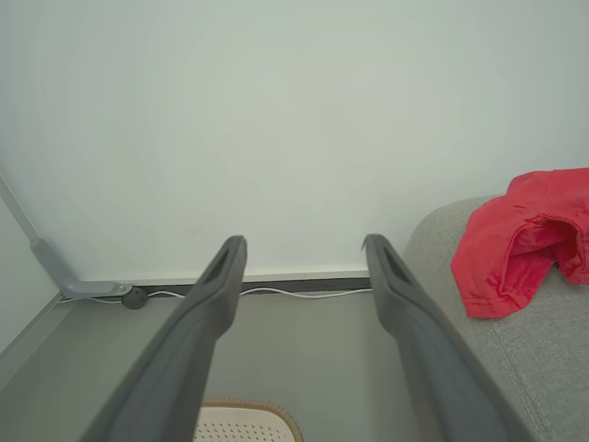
range to pixel (532,143):
50.6 centimeters
pixel (332,39) distance from viewpoint:
45.8 centimeters
pixel (112,133) z distance from camera:
56.7 centimeters
estimated 3D distance, pixel (448,19) to pixel (257,73):
29.4 centimeters
Distance (pixel (478,122), pixel (532,143)):
10.4 centimeters
depth of pixel (257,73):
49.4 centimeters
pixel (478,122) observed depth:
50.0 centimeters
